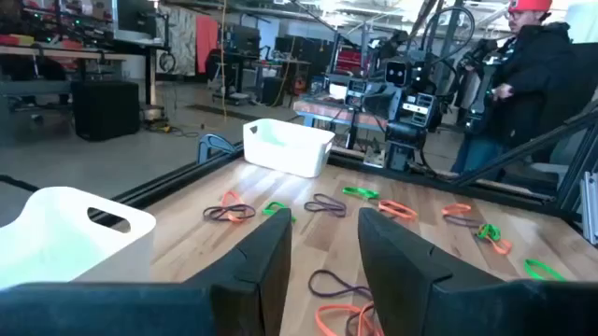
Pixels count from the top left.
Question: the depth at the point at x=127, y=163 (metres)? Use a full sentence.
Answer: The point at x=127, y=163 sits 2.70 meters from the camera.

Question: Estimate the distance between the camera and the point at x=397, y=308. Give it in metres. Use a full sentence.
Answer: From the lens, the point at x=397, y=308 is about 0.07 meters away.

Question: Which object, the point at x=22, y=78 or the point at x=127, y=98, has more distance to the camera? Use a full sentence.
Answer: Between the point at x=22, y=78 and the point at x=127, y=98, the more distant from the lens is the point at x=127, y=98.

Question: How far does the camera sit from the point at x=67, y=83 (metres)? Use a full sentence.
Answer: Looking through the camera, the point at x=67, y=83 is about 3.02 meters away.

